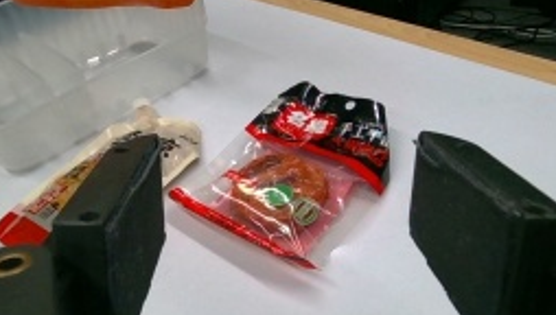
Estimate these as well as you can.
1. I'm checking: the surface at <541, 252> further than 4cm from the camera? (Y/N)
Y
